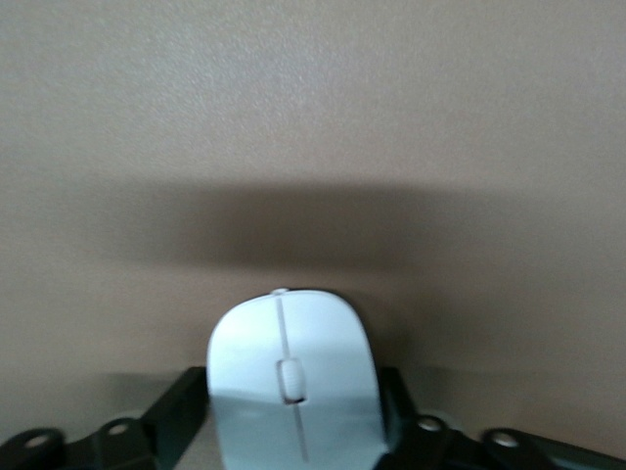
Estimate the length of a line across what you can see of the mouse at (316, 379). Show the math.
Real size ≈ 5.8 cm
Edge pixels: (209, 396), (374, 371)
Size in pixels = √((374 - 209)² + (396 - 371)²) = 167 px
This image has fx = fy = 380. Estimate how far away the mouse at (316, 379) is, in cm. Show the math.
Depth = focal length × real size / size in pixels = 380 × 5.8 / 167 = 13.2 cm
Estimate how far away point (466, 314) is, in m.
0.150
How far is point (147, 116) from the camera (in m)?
0.123
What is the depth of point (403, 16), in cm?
12.1
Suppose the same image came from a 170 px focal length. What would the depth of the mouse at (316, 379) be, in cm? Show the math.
Depth = focal length × real size / size in pixels = 170 × 5.8 / 167 = 5.9 cm
